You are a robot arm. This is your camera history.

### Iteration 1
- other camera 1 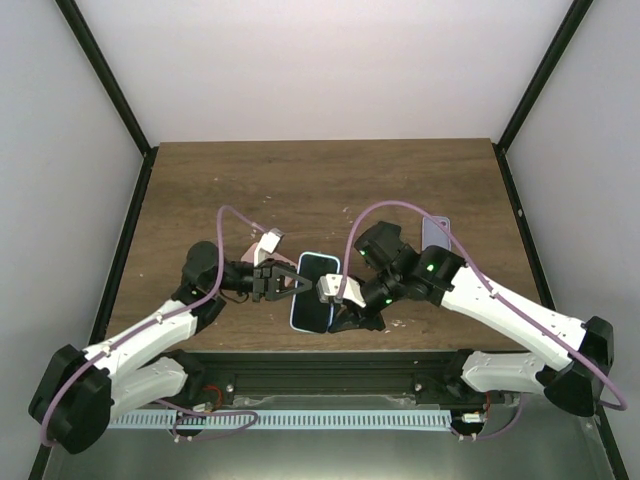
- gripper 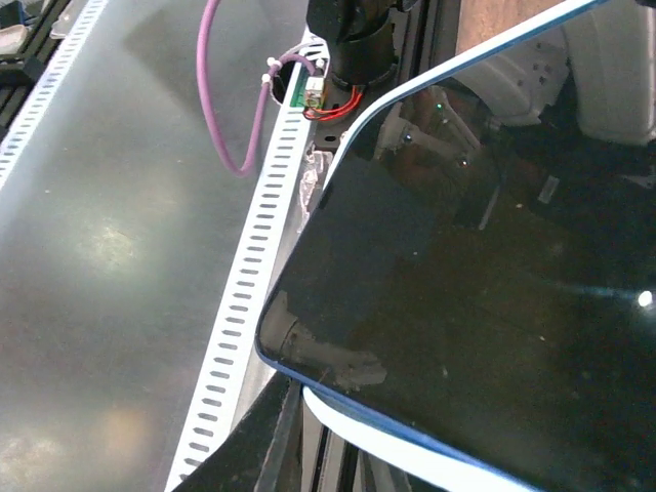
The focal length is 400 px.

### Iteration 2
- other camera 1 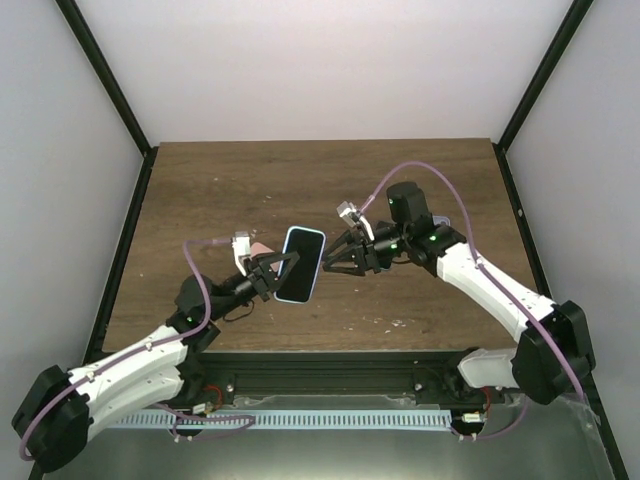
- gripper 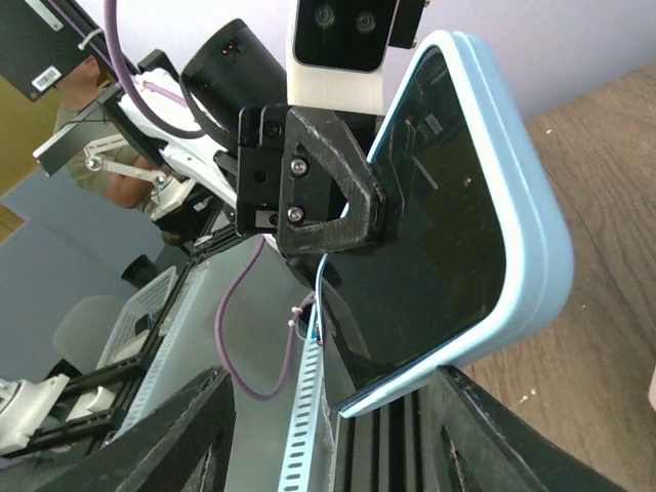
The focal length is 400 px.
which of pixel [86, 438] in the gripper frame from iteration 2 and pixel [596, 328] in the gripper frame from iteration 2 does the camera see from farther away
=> pixel [86, 438] in the gripper frame from iteration 2
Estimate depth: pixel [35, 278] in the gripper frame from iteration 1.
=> 40.8 cm
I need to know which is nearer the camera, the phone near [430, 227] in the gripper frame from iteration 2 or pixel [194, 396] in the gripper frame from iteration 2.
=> pixel [194, 396] in the gripper frame from iteration 2
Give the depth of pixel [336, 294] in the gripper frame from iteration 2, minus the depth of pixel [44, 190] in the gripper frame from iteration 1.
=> -29.1 cm
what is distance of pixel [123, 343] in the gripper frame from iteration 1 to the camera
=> 35.5 cm
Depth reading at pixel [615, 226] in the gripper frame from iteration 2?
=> 39.1 cm
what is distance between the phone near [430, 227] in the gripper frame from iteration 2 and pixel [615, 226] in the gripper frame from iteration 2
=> 39.4 cm
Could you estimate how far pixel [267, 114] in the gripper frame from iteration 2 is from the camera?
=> 17.9 cm
